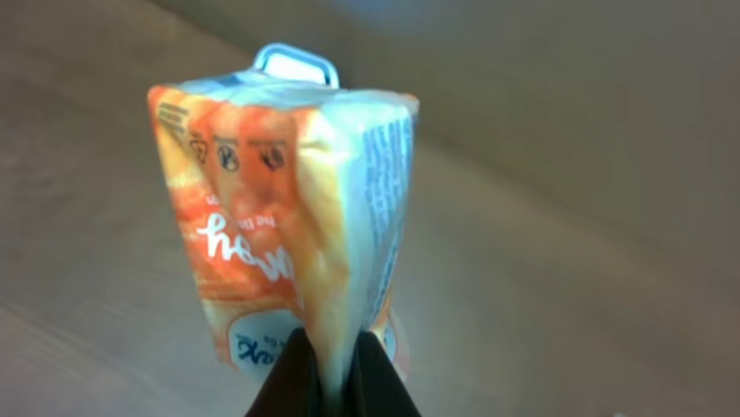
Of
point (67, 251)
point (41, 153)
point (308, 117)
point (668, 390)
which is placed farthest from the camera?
point (668, 390)

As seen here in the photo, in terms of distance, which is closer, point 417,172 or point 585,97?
point 585,97

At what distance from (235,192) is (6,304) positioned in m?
0.421

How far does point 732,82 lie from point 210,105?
412 millimetres

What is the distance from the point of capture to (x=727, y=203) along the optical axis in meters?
0.445

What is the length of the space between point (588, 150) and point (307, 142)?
1.512 ft

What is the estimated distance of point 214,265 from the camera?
10.2 cm

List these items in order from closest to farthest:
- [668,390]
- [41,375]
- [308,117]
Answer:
1. [308,117]
2. [41,375]
3. [668,390]

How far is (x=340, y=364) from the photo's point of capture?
0.261 ft

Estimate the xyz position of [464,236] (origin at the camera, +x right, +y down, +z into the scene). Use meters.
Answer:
(0.106, 0.031, 0.509)

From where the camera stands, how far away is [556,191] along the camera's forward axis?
53.4 centimetres

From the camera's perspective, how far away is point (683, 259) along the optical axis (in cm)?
53.9

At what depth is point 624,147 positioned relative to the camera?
0.441 meters

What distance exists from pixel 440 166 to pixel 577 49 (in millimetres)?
203

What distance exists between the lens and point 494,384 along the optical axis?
0.452 meters

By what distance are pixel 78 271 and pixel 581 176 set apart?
52.3 cm

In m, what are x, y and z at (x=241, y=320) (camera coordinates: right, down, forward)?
(-0.031, 0.027, 0.107)

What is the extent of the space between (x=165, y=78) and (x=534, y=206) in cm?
46.6

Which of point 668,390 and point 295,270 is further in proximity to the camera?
point 668,390

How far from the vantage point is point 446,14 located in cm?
40.1

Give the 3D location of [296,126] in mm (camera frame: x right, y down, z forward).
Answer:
(-12, -14, 72)

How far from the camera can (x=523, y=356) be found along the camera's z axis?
18.53 inches

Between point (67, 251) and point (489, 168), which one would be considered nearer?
point (67, 251)
